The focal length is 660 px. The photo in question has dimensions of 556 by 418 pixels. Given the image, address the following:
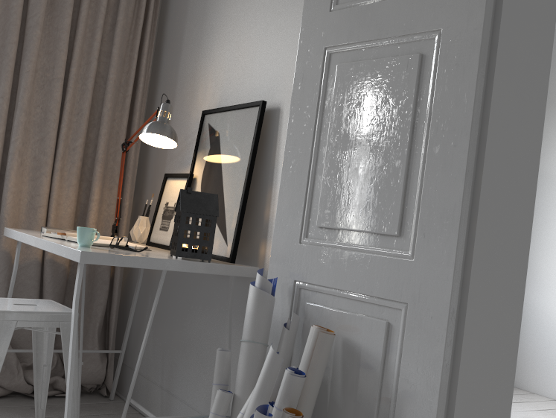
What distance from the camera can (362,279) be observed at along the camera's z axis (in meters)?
1.81

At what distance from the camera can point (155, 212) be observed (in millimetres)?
2976

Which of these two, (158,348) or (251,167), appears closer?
(251,167)

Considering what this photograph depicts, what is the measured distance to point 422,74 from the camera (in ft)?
5.74

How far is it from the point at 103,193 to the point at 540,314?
329cm

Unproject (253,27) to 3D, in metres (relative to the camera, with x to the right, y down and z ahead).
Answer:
(-0.10, -0.74, 2.70)

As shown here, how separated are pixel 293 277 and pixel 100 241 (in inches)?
33.8

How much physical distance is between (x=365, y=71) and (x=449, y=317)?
74 cm

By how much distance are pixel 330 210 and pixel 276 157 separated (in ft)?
1.85

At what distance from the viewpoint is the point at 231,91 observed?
110 inches

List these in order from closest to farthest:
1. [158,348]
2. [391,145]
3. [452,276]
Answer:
[452,276] → [391,145] → [158,348]

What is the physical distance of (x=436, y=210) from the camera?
1.66 m

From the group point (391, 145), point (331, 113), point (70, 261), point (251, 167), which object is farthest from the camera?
point (70, 261)

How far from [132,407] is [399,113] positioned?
6.83ft

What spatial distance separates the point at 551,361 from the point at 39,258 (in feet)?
11.7

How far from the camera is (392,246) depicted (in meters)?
1.75

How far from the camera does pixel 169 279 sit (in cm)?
304

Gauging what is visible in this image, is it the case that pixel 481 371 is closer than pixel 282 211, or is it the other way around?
pixel 481 371

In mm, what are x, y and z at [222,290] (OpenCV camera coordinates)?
(-221, 322, 2627)

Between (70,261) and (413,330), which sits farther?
(70,261)

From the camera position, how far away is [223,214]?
2542mm

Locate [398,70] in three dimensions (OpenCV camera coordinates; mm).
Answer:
(331, -379, 1801)

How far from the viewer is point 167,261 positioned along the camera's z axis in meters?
2.16
